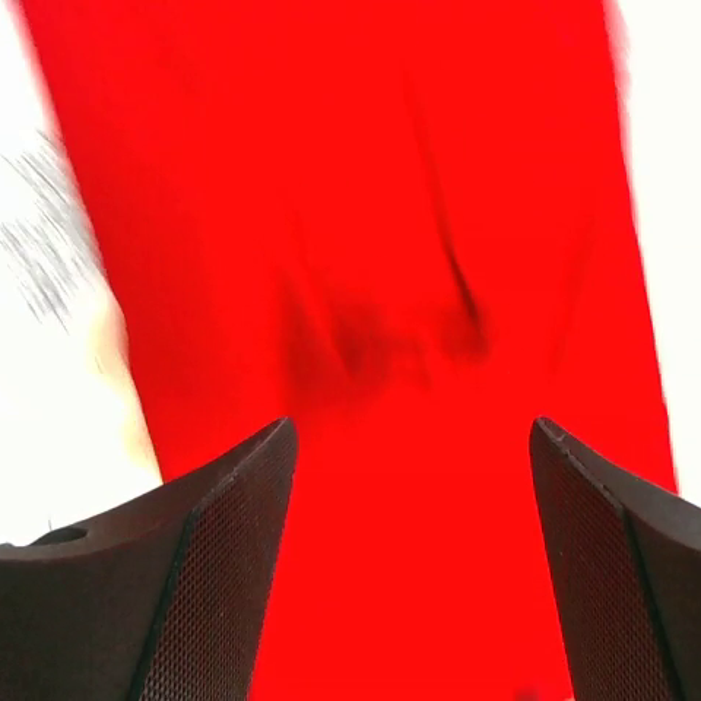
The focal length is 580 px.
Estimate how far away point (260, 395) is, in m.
0.253
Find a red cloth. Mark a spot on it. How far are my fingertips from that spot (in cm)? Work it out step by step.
Where the fingertips would meet: pixel (411, 431), depth ≈ 14.9 cm
Red cloth: pixel (281, 156), depth ≈ 24.5 cm
Forward = object depth - fingertip depth = 24.5 - 14.9 = 9.6 cm
Right of the fingertips ≈ -5.7 cm
Down from the fingertips ≈ -10.5 cm
Distance = √(forward² + right² + down²) = √(9.6² + (-5.7)² + (-10.5)²) = 15.3 cm
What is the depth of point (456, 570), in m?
0.283
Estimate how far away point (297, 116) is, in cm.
24.4
